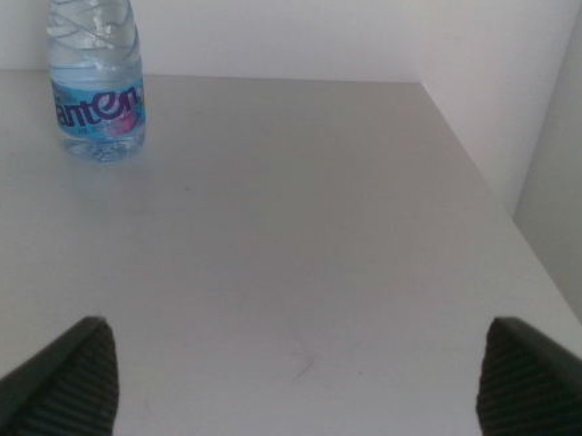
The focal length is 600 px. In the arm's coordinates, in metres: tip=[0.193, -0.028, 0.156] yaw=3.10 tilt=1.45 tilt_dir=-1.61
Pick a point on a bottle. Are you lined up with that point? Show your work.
Bottle: pixel (94, 43)
Where the gripper would land, going straight down: below the image
Gap right in the image ≈ -0.133 m
Gap up in the image ≈ 0.336 m
Image right, in the arm's axes = (cos(yaw), sin(yaw)) = (cos(3.10), sin(3.10)) = (-0.999, 0.042)
Image up, in the arm's axes = (-sin(yaw), cos(yaw)) = (-0.042, -0.999)
Move = gap right · image right + gap up · image up = -0.133 · (-0.999, 0.042) + 0.336 · (-0.042, -0.999) = (0.119, -0.341) m
Target = tip + move = (0.193, -0.028) + (0.119, -0.341) = (0.312, -0.369) m
Distance to move = √(0.119² + (-0.341)²) = 0.361 m
Lined up (within 0.02 m)? 0.361 ≥ 0.02, so no
